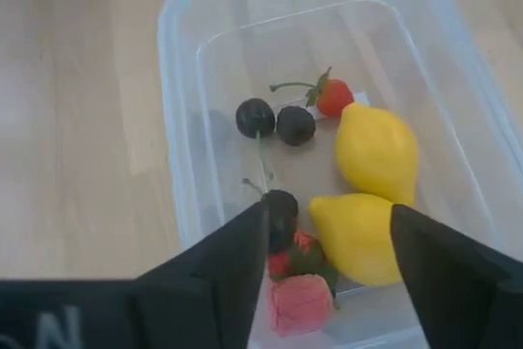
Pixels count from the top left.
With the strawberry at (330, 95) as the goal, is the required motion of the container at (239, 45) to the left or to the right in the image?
right
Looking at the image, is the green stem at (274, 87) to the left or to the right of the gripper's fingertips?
left
